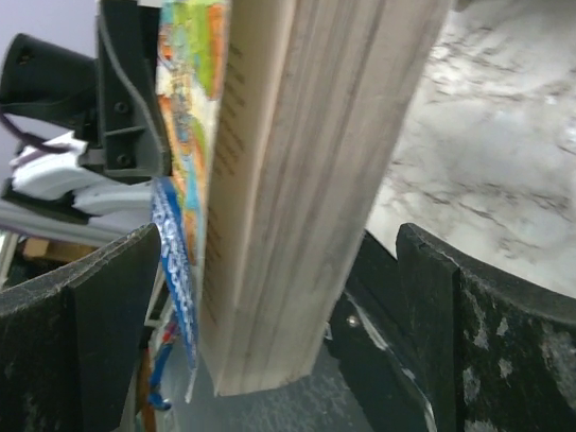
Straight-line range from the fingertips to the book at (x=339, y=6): 8.6cm.
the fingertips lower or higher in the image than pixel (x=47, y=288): Higher.
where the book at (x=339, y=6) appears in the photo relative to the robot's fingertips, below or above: Above.
